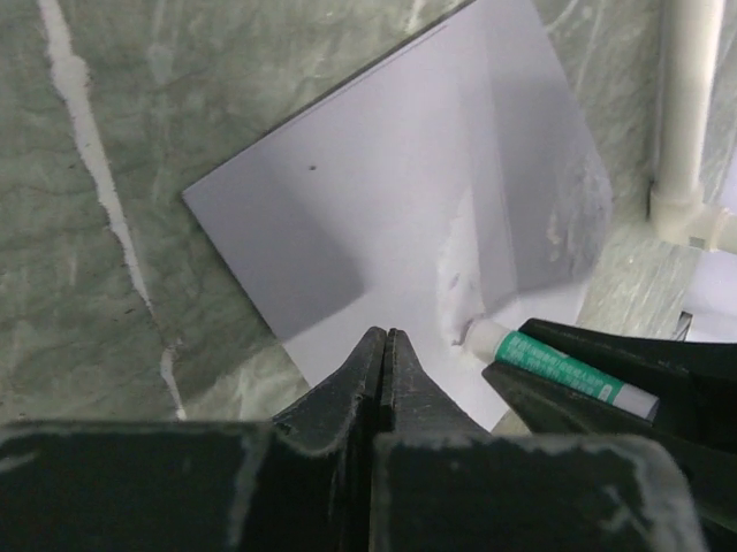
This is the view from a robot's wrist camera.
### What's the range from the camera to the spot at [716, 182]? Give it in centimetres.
49.3 cm

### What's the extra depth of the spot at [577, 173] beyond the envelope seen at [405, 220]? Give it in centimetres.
8.1 cm

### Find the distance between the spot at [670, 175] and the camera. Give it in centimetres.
31.5 cm

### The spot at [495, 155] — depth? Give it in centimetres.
19.5 cm

